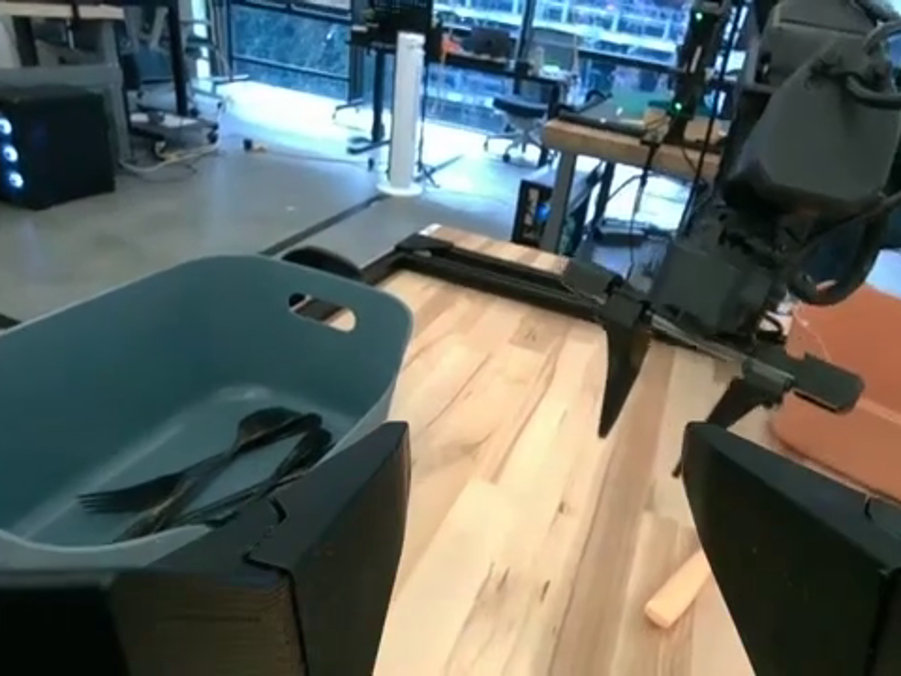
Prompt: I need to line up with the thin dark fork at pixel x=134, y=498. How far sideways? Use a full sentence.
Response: To line the gripper up with the thin dark fork at pixel x=134, y=498, it needs to move 242 millimetres left.

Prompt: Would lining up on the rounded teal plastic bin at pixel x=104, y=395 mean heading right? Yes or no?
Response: no

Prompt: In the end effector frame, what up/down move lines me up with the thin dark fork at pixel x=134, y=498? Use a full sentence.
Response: For the arm to point straight at the thin dark fork at pixel x=134, y=498, its up/down shift in the gripper's own frame is 171 millimetres down.

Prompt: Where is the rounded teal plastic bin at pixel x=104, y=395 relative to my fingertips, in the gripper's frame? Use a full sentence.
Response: The TCP reaches the rounded teal plastic bin at pixel x=104, y=395 after a tool-frame translation of 266 millimetres left, 111 millimetres down and 263 millimetres forward.

